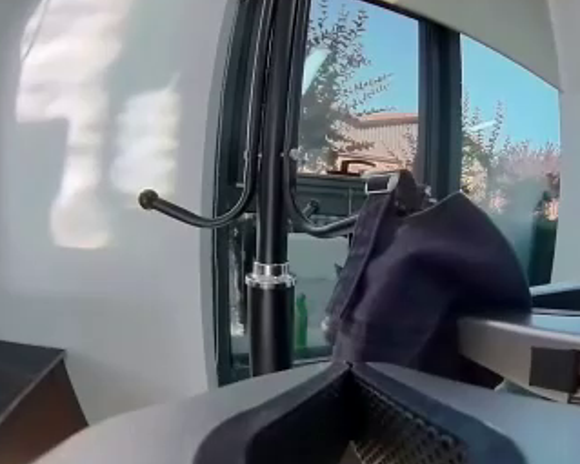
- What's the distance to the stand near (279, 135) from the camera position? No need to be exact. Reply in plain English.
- Looks like 25 cm.
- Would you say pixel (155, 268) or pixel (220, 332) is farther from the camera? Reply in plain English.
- Pixel (220, 332) is the farther one.
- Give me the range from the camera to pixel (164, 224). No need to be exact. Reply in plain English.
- It's 49 cm away.
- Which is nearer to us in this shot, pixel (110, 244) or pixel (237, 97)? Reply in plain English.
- Closer: pixel (110, 244)
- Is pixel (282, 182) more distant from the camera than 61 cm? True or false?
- False
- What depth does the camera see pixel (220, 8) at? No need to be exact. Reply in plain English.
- Looks like 46 cm.
